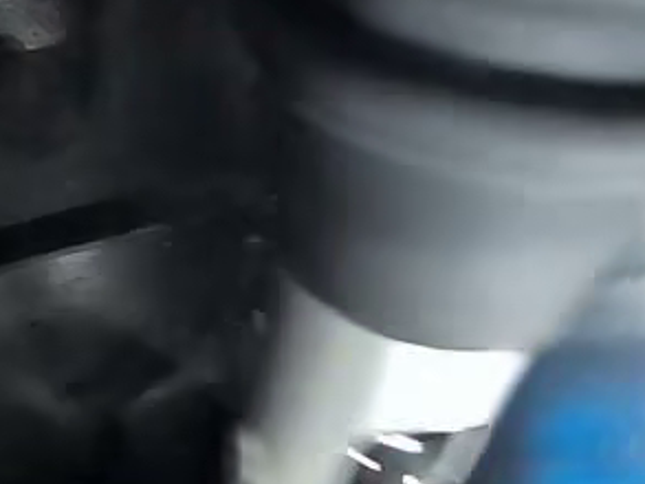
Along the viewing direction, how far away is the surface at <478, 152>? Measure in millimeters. about 72 mm
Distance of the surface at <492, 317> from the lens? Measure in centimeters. about 8.2 cm
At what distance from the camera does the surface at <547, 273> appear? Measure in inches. about 3.1 in
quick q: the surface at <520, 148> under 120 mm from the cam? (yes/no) yes
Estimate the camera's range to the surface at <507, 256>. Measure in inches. about 3.0 in
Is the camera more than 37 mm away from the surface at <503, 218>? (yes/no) yes
